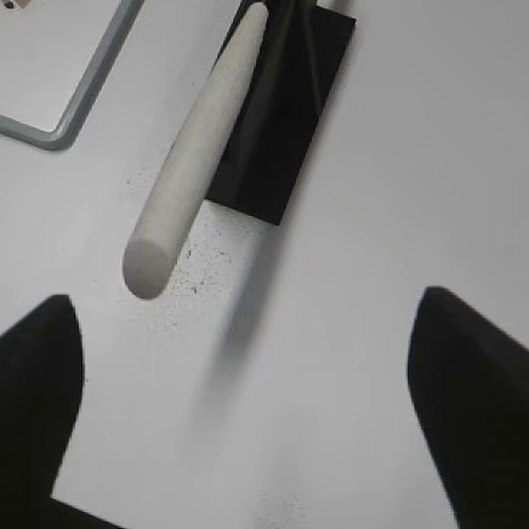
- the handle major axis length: 12.7 cm
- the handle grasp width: 1.8 cm
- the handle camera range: 21.1 cm
